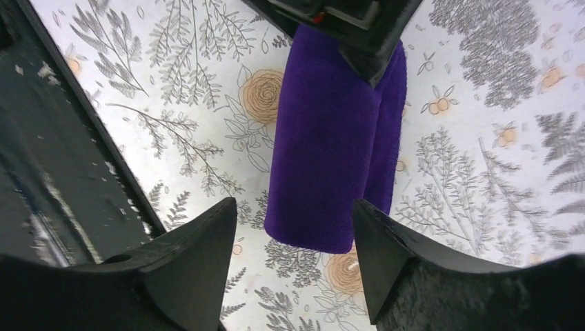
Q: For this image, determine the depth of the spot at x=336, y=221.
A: 17.5 cm
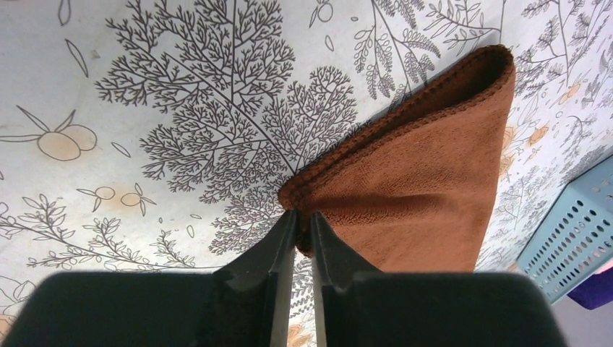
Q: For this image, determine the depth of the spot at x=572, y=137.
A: 28.4 cm
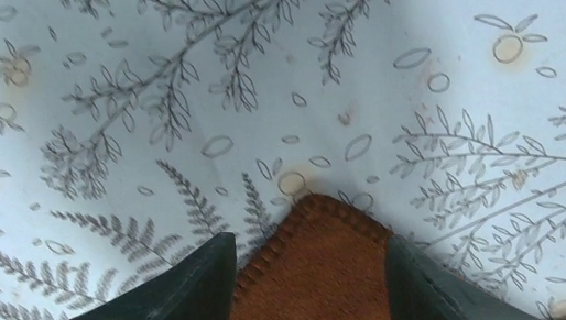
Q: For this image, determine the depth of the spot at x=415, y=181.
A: 15.5 cm
